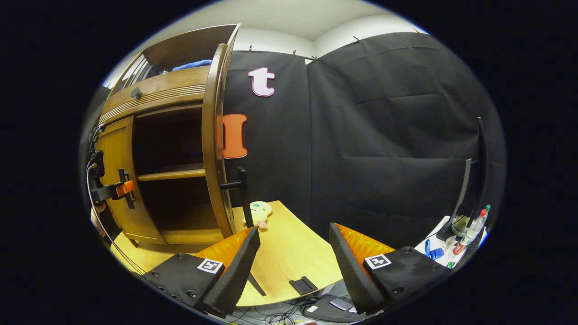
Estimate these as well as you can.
depth to the surface at (398,151) = 60.4 cm
the surface at (295,130) z-depth = 111.4 cm
farther-by the surface at (351,85) vs the surface at (176,101) = 48.4 cm
point-to-point distance the surface at (295,130)–the surface at (312,64) = 80.3 cm
more distant of the surface at (312,64) / the surface at (222,248) = the surface at (312,64)
the surface at (387,91) depth from viewpoint = 57.7 cm
